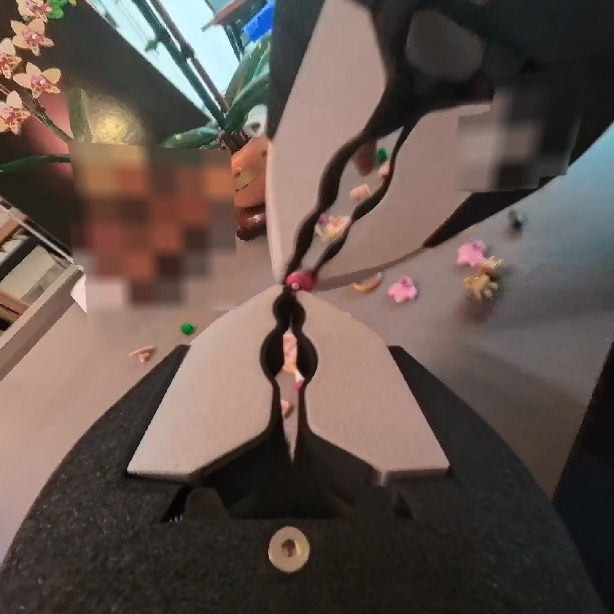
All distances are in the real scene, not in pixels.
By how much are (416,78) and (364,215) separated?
0.136 ft

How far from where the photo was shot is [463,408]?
77 mm

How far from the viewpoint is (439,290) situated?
0.18 m

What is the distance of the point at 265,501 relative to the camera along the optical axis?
0.16 meters

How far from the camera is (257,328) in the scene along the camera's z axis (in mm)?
101

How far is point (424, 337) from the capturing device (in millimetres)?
168

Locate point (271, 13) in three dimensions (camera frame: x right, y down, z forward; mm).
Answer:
(-48, -390, 461)

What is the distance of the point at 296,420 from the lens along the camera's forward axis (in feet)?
0.57

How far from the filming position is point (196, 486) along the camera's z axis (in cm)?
6.1

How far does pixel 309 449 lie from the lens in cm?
7.5

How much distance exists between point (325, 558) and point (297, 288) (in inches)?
3.98

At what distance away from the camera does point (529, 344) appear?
0.469ft

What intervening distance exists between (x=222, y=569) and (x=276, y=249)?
0.366 ft

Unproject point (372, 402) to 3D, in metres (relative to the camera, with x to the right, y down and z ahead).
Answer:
(0.015, 0.022, 0.078)

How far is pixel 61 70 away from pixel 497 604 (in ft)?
1.42

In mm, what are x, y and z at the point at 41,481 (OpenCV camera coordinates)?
(-209, 138, 254)
